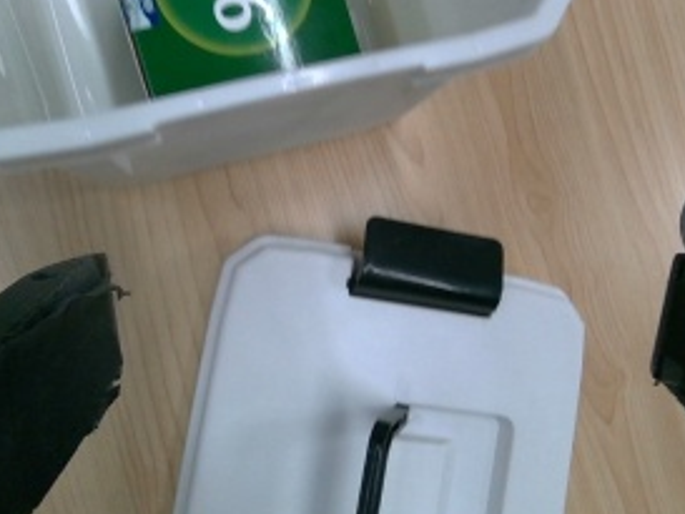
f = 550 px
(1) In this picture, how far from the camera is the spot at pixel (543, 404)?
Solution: Looks like 26.1 cm.
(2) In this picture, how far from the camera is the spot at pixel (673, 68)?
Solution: Looks like 31.1 cm.
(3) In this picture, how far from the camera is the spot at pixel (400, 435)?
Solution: Looks like 25.0 cm.
